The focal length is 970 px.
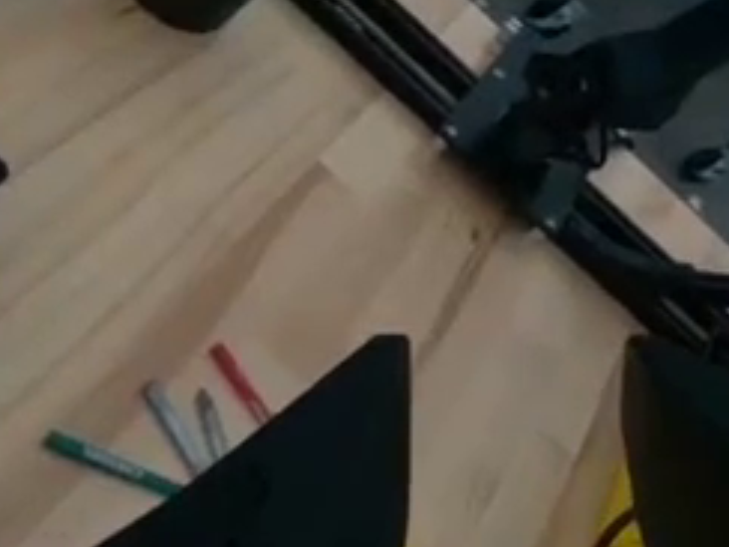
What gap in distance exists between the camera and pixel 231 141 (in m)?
0.66

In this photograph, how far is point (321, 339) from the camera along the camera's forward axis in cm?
62.3

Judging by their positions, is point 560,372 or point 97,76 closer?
point 97,76

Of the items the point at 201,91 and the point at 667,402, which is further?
the point at 201,91

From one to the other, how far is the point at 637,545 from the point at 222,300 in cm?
33.3

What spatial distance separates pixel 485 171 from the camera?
0.79m

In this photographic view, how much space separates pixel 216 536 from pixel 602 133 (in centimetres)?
72.7

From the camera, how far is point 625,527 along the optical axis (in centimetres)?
67.3

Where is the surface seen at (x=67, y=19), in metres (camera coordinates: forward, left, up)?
(0.638, 0.193, 0.166)

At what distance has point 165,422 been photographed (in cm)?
53.8

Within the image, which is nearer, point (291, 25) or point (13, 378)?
point (13, 378)

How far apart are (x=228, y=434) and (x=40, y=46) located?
0.27 metres

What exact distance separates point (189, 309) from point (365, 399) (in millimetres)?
505

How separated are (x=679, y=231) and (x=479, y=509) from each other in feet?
1.32

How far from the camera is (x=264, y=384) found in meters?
0.58

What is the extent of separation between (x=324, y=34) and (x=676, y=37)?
27.8cm

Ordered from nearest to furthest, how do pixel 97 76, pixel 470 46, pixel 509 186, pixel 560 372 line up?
pixel 97 76 < pixel 560 372 < pixel 509 186 < pixel 470 46

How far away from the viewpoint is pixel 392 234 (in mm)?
701

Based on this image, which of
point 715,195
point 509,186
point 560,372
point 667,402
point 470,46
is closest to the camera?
point 667,402

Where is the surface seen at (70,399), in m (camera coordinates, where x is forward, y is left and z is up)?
(0.518, 0.151, -0.064)

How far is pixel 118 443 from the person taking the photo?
520mm

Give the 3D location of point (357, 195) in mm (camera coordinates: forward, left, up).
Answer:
(701, 4, 57)

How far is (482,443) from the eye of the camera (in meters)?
0.65
